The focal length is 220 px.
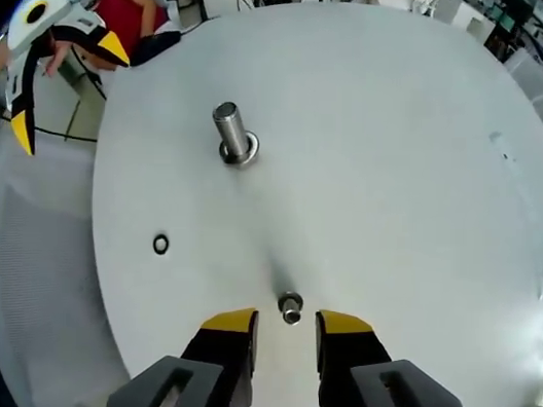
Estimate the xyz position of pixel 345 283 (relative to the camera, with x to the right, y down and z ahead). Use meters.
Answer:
(0.059, 0.064, 0.161)

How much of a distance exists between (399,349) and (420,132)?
0.234 metres

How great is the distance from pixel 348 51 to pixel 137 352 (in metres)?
0.468

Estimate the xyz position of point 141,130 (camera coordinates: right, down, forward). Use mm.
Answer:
(-168, -97, 235)

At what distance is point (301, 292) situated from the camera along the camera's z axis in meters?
0.162

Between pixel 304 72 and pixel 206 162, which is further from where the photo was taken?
pixel 304 72

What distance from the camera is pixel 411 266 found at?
0.159 meters

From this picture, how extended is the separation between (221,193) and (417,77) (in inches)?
13.01

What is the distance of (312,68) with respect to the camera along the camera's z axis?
24.5 centimetres

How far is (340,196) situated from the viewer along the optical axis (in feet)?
0.608

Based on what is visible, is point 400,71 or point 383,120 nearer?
point 383,120

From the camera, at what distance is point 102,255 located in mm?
186

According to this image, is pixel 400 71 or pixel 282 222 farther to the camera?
pixel 400 71

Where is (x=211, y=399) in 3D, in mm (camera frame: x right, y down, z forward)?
(-17, 54, 40)

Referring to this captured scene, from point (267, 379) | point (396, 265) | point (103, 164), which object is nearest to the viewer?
point (267, 379)

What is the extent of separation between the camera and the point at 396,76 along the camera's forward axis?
0.239 meters

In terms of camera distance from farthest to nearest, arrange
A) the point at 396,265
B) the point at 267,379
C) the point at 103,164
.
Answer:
the point at 103,164 > the point at 396,265 > the point at 267,379

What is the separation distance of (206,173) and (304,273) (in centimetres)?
12.9

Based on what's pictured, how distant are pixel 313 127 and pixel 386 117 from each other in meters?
0.091

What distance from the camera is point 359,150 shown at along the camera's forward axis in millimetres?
199

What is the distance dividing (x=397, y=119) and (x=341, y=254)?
0.172m

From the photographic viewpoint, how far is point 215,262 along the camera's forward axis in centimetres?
17.5

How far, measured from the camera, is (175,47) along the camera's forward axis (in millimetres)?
301
